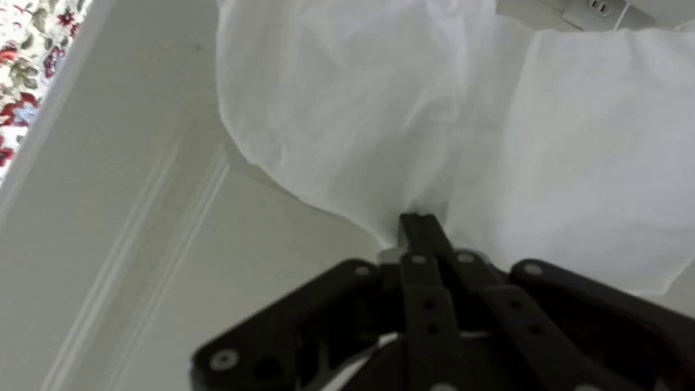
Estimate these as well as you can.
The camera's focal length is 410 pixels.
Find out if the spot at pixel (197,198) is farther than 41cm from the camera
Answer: Nope
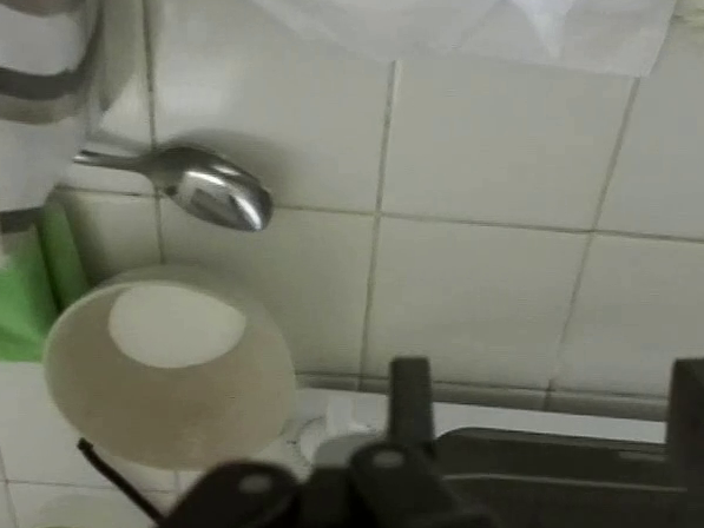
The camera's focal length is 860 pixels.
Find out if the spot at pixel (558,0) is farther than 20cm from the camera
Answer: Yep
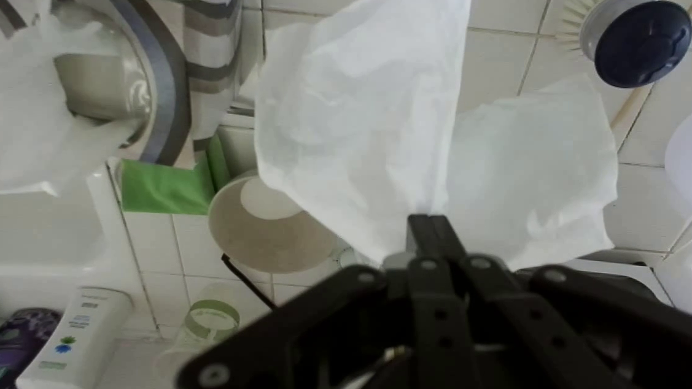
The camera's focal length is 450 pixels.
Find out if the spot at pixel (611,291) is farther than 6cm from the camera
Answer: Yep
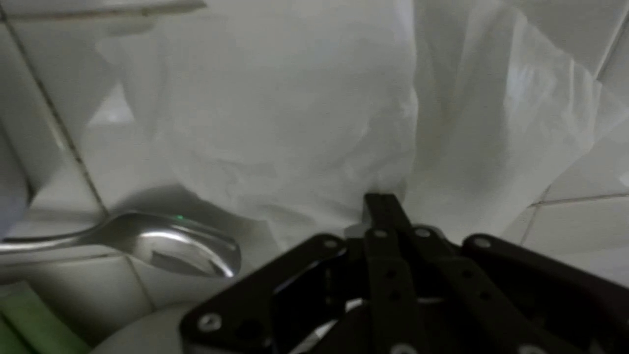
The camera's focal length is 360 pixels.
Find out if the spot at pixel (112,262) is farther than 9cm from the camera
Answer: Yep
